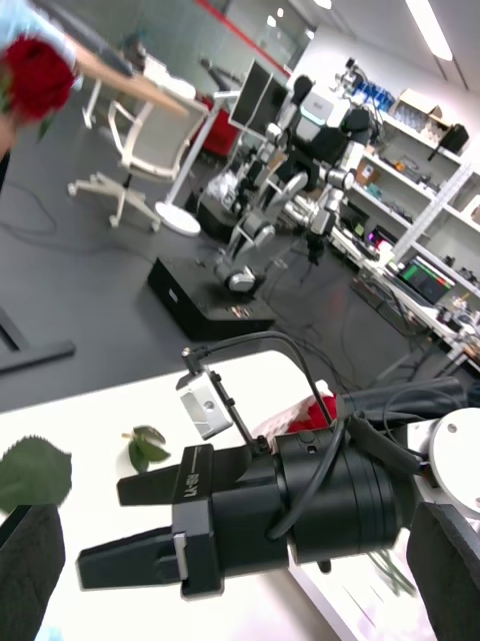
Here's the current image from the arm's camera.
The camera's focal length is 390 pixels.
Which has the larger distance to the camera, the surface at <293, 446> or the surface at <457, 104>?
Answer:
the surface at <457, 104>
From the camera, how far is the surface at <330, 286>, in m?
Answer:
4.47 meters
How far into the scene is the surface at <244, 232>, counting from the camera, in m?
Answer:
2.33 meters
what is distance of the surface at <329, 563> to the camera
I need it in m.
Answer:
0.29 meters
distance camera the surface at <202, 329>
I need it in m.
Answer:
2.20 meters
How far does the surface at <464, 238> lie from the point of view of this shot, in m?
Answer:
4.55 meters
Give the 3D distance separating the surface at <329, 563> and the surface at <330, 286>. I need it in m.
Answer:
4.33 meters
